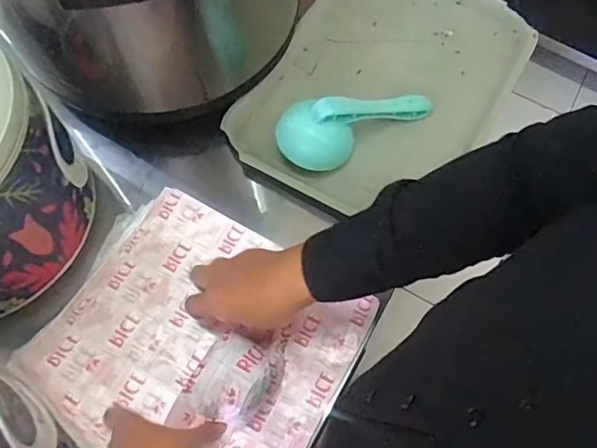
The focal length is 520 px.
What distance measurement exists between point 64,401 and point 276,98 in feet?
1.38

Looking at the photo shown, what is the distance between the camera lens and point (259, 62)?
753 mm

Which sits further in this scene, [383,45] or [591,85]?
[591,85]

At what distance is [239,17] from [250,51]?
5.4cm

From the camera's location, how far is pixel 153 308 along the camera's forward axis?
585 millimetres

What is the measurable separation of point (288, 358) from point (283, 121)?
26.5 centimetres

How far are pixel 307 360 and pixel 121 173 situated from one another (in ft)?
1.05

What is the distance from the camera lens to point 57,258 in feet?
1.84

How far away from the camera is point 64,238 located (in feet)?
1.85

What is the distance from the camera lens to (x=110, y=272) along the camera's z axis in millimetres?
606

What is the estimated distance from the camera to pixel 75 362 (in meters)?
0.56

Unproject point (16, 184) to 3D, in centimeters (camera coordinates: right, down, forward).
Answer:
(-24.0, -3.4, 46.7)

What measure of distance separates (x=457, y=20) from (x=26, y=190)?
58.9cm

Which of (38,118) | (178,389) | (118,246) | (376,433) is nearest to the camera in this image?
(376,433)

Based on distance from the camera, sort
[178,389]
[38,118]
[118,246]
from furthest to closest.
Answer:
[118,246] → [178,389] → [38,118]

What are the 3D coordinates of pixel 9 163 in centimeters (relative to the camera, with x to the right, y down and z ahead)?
(-24.1, -5.1, 45.6)

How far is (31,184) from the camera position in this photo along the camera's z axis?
0.48 metres

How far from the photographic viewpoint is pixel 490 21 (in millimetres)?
724

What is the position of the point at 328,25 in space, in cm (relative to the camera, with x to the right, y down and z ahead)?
(4.1, -27.6, 71.6)

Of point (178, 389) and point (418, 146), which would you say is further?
point (418, 146)

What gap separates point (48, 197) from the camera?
512 mm

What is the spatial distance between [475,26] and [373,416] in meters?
0.56

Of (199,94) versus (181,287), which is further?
(199,94)
